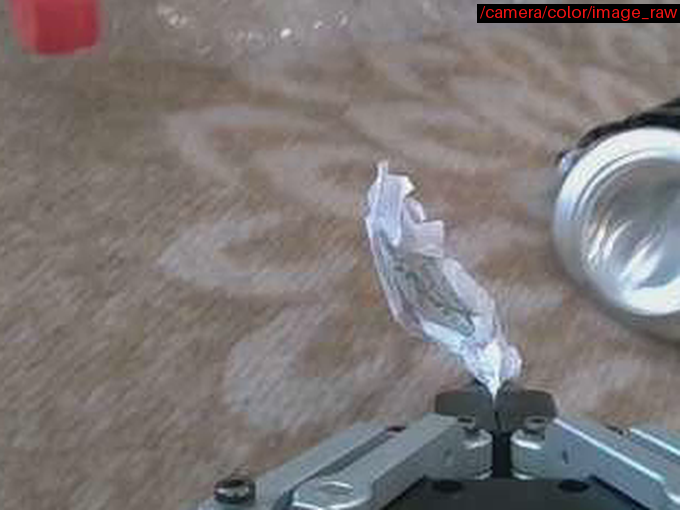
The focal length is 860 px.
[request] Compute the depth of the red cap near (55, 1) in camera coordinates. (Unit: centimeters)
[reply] 26
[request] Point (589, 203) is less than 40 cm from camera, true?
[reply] yes
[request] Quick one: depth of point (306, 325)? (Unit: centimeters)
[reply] 24
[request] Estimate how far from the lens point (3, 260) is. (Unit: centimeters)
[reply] 24
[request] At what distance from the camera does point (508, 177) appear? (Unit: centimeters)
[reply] 30
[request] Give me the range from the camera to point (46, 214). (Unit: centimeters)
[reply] 25
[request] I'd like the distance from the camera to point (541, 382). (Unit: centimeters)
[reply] 24
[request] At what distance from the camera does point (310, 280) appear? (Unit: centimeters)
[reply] 25
